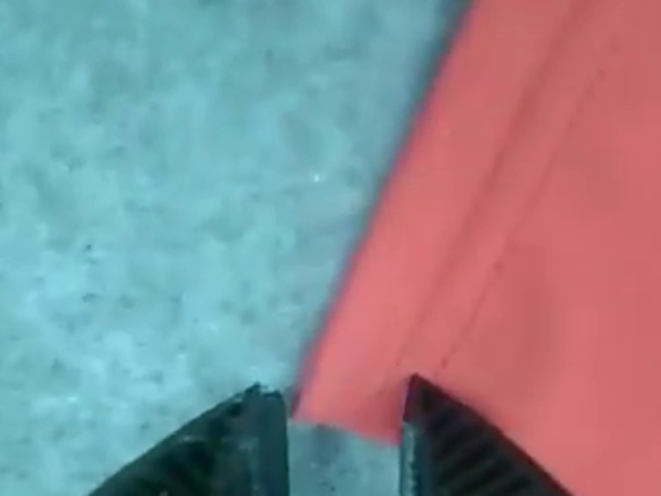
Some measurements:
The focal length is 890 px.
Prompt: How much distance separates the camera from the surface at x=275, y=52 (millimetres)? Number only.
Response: 106

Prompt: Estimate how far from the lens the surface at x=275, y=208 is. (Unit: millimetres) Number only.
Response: 114

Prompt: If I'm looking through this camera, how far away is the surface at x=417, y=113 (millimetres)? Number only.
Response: 109

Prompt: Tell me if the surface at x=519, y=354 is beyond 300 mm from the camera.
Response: Nope.

